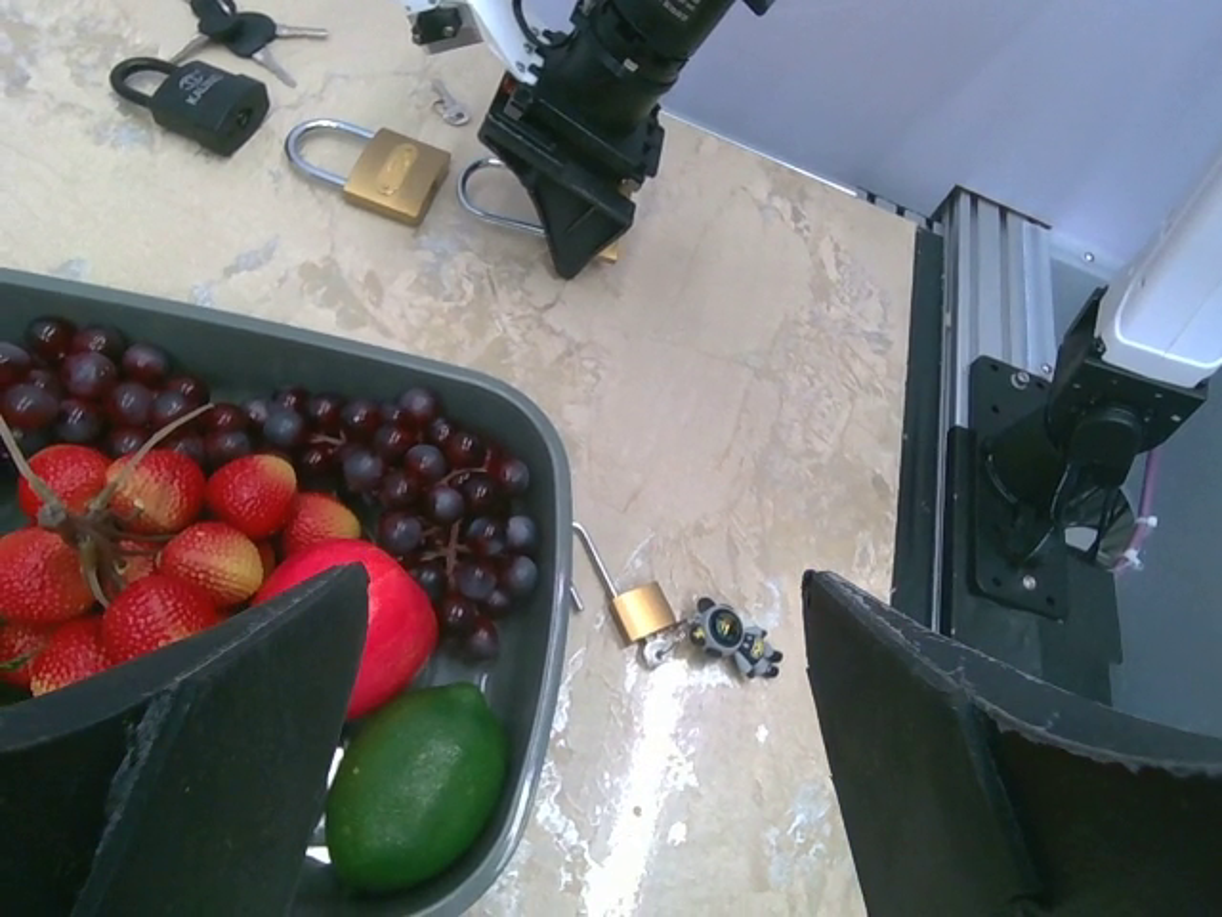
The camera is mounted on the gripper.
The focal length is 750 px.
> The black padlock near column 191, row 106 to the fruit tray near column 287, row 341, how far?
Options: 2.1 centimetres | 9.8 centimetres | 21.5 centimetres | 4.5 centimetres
21.5 centimetres
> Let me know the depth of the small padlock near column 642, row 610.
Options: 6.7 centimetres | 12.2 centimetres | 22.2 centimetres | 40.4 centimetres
40.4 centimetres
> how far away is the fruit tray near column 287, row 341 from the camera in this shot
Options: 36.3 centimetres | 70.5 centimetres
36.3 centimetres
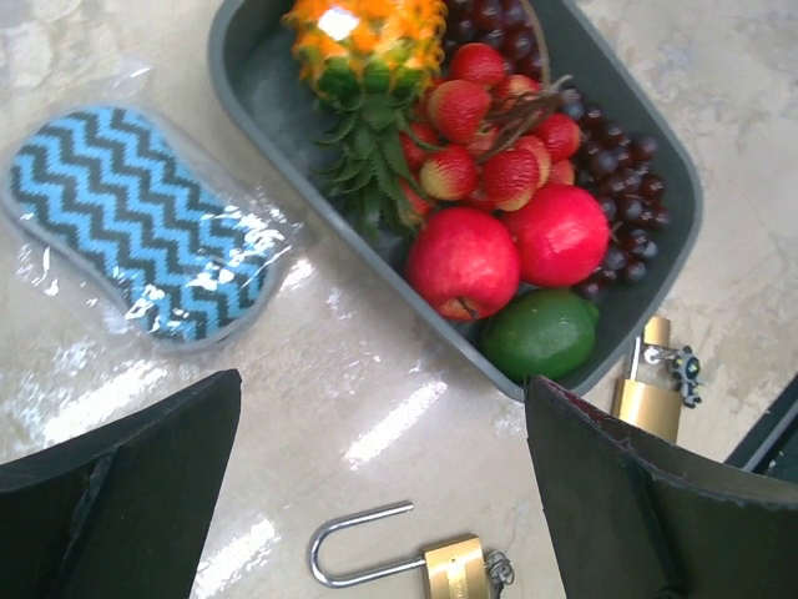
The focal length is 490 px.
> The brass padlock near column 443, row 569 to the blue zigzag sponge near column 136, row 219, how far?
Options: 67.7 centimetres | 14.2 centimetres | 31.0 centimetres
31.0 centimetres
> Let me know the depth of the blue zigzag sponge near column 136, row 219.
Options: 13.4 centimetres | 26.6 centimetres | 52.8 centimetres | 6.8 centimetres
26.6 centimetres
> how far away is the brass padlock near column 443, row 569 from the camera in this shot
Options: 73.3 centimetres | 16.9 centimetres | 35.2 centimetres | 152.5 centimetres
35.2 centimetres
